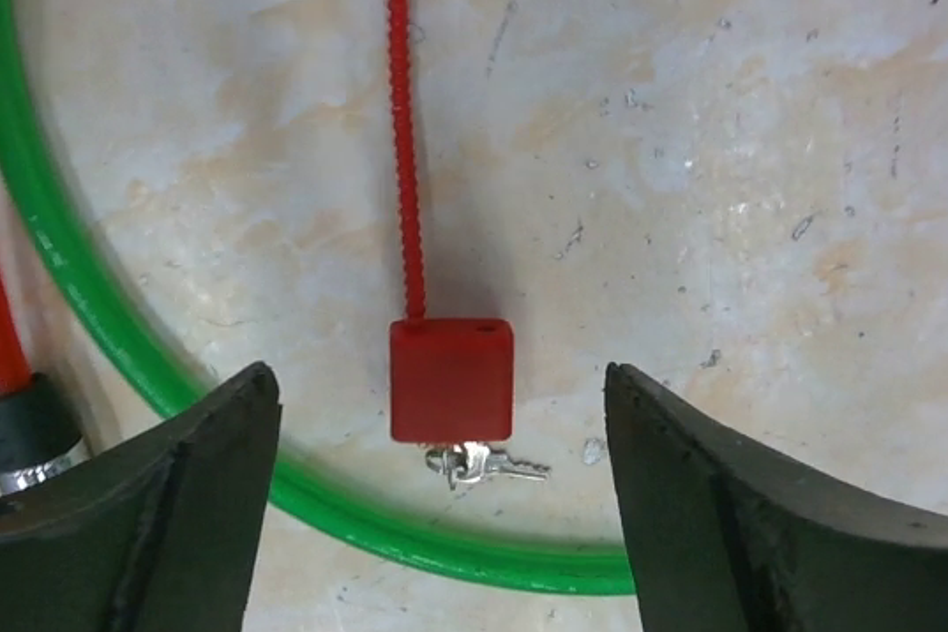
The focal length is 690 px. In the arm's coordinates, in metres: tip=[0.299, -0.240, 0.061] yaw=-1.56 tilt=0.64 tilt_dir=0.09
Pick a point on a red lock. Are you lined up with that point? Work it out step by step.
Red lock: at (452, 364)
Spot straight below the gripper: (452, 340)
Offset right in the image ≈ 0.000 m
Offset up in the image ≈ -0.006 m
Image right, in the arm's axes = (cos(yaw), sin(yaw)) = (cos(-1.56), sin(-1.56)) = (0.011, -1.000)
Image up, in the arm's axes = (-sin(yaw), cos(yaw)) = (1.000, 0.011)
Move = offset right × image right + offset up × image up = 0.000 × (0.011, -1.000) + (-0.006) × (1.000, 0.011) = (-0.006, 0.000) m
Target = tip + move = (0.299, -0.240) + (-0.006, 0.000) = (0.293, -0.240) m
Length of the move = √((-0.006)² + 0.000²) = 0.006 m
Lined up (within 0.02 m)? 0.006 < 0.02, so yes
